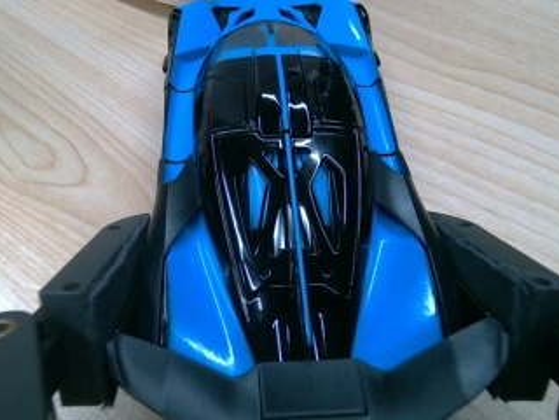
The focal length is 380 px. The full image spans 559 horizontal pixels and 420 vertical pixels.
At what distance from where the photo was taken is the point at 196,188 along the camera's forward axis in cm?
7.8

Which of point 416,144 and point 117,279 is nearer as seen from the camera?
point 117,279

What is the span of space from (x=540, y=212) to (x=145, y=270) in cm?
11.7

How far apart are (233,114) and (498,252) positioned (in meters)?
0.059

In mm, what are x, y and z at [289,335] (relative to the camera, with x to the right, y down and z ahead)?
(2, 21, 65)

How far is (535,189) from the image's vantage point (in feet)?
0.411

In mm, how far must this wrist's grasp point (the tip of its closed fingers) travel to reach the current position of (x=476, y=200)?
62

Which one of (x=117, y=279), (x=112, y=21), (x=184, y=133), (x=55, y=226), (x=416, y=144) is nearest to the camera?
(x=117, y=279)

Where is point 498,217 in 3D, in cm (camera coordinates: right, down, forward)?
(6.6, 0.2, 11.9)

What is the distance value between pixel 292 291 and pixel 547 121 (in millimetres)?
125

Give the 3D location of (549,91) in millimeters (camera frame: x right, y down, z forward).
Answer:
(100, -44, 148)

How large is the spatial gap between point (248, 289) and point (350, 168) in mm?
33

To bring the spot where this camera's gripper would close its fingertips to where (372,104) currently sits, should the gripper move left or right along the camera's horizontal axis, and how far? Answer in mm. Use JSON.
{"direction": "right", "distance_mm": 22}

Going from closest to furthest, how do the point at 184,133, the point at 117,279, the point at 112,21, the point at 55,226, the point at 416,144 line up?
the point at 117,279
the point at 184,133
the point at 55,226
the point at 416,144
the point at 112,21

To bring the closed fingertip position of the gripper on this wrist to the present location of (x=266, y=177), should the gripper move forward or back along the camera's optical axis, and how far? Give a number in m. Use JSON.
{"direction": "back", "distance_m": 0.036}

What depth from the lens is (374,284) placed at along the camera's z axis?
7.2 cm

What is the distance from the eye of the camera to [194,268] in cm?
7.0

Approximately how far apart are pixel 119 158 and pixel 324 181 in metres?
0.077

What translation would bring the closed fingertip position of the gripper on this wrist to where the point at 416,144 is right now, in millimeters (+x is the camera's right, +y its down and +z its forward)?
(46, -31, 19)

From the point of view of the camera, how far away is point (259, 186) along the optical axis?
3.01 inches

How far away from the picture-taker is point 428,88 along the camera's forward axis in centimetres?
14.6

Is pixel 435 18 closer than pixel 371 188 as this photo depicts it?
No

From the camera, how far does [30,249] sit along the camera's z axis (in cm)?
10.5

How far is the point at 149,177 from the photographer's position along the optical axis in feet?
0.392

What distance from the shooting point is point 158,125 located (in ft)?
0.428

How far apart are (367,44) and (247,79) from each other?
0.042 meters

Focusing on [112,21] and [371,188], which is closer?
[371,188]
